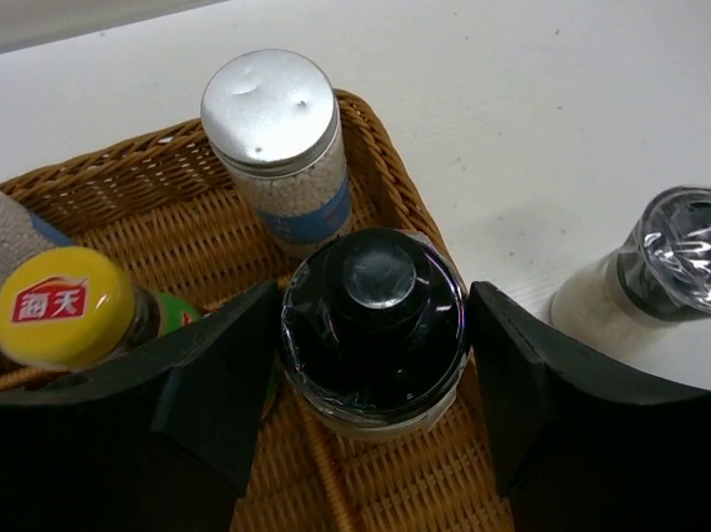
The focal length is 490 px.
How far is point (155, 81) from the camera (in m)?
0.414
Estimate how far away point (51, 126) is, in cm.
39.2
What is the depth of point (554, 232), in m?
0.361
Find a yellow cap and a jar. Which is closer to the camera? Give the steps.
Yellow cap: at (66, 304), depth ≈ 13.0 cm
Jar: at (269, 104), depth ≈ 20.7 cm
Depths: 13.0 < 20.7
Closer: yellow cap
